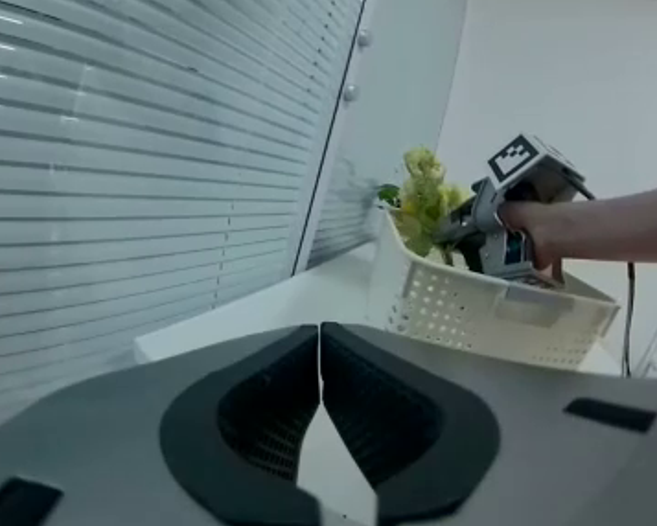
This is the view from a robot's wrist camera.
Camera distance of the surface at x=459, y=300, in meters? That's 0.228 meters.
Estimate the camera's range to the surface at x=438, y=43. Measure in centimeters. 83.7 centimeters or so.
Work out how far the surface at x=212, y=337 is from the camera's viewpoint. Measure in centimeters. Its depth is about 28.7 centimeters.
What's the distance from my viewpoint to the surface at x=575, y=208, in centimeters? Approximately 21.1 centimeters.
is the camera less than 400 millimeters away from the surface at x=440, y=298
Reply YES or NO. YES.
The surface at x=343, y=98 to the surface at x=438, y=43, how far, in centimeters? Looks like 83.3 centimeters.
